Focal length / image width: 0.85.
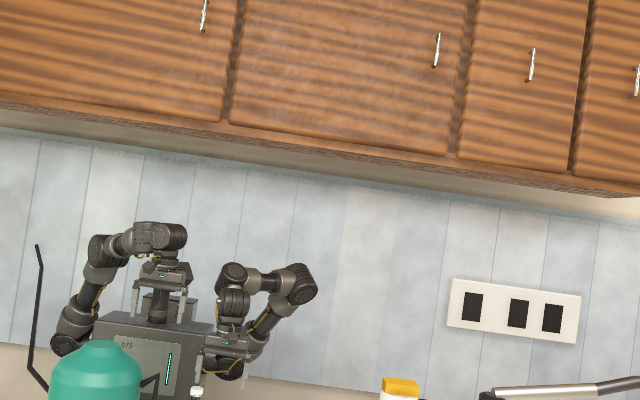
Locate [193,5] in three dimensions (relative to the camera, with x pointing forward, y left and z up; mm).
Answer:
(1901, 439, 674)

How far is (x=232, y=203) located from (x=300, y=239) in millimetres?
328

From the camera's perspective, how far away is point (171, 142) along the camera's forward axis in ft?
7.808

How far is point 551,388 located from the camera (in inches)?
47.01

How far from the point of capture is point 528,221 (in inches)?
93.53

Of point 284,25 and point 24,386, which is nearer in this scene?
point 284,25

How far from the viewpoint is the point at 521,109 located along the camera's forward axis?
1.930 metres

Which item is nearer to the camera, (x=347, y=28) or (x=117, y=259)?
(x=117, y=259)

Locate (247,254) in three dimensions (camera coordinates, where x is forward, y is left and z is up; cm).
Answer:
(233.3, 30.9, -23.2)

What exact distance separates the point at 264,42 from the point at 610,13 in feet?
4.041

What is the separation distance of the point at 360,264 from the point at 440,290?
1.190 feet

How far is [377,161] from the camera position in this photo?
82.88 inches

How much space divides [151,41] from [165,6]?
13.1 centimetres

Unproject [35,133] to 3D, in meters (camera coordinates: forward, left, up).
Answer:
(2.308, 1.198, 0.280)

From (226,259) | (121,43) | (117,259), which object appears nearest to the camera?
(117,259)

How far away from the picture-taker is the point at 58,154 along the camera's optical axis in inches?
91.21

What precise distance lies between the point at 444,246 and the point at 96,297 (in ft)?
4.595

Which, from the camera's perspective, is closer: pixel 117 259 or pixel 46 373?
pixel 117 259

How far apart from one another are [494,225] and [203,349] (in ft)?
4.734

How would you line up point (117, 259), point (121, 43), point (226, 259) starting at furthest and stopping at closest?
point (226, 259) → point (121, 43) → point (117, 259)

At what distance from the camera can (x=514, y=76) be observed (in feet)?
6.339

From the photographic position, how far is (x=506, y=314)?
7.694ft

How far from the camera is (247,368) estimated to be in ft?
4.737
